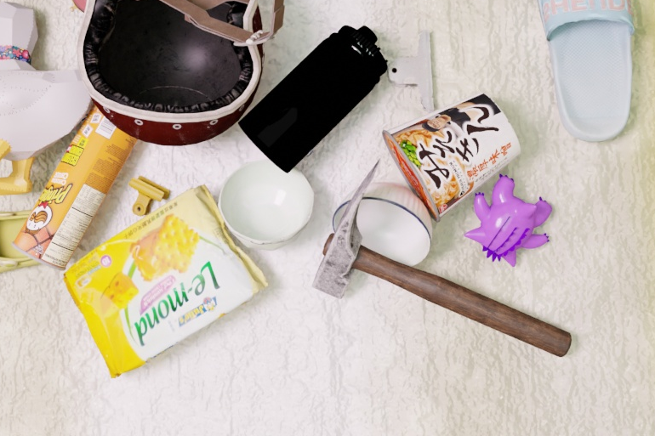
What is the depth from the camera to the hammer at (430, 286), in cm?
87.8
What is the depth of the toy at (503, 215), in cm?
90.7
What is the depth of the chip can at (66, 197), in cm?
101.4
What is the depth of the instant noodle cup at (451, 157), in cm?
90.7
